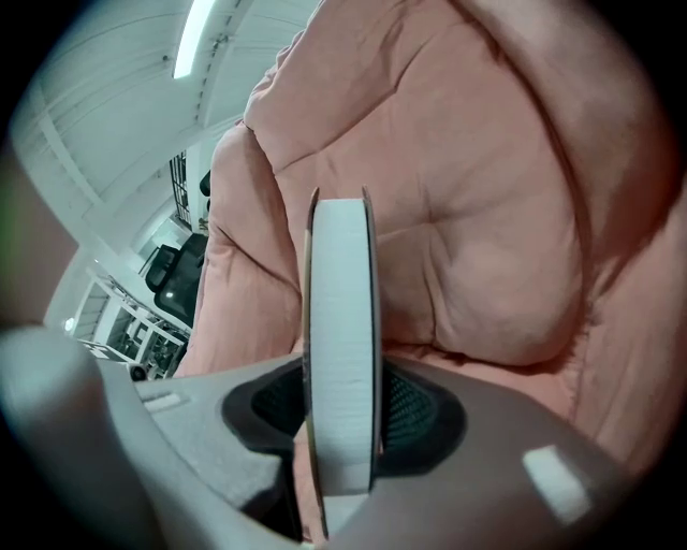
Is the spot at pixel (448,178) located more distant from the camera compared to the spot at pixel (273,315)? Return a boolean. False
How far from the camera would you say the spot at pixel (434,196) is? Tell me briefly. Roughly 122 mm from the viewpoint.
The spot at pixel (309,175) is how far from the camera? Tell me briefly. I'd estimate 211 mm.
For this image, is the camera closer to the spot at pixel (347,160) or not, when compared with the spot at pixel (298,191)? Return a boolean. True
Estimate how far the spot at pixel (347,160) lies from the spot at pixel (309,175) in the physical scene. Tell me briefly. Looks like 67 mm.
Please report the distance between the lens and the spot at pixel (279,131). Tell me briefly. Close to 183 mm.
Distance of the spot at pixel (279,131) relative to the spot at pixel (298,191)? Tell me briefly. Just about 99 mm.
